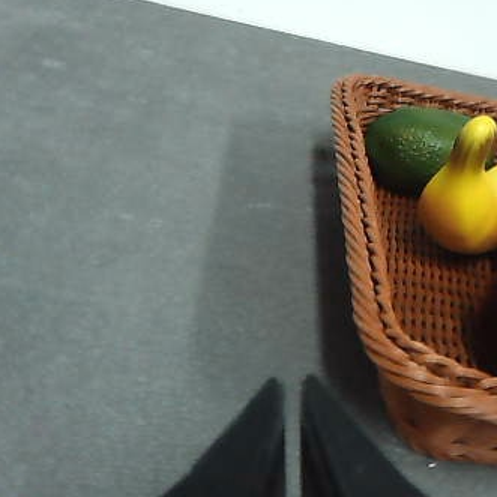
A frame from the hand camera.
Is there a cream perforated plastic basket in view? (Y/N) N
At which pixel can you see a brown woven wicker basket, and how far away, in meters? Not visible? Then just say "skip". [403, 340], 0.230 m
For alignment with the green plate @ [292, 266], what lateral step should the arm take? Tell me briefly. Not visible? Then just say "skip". skip
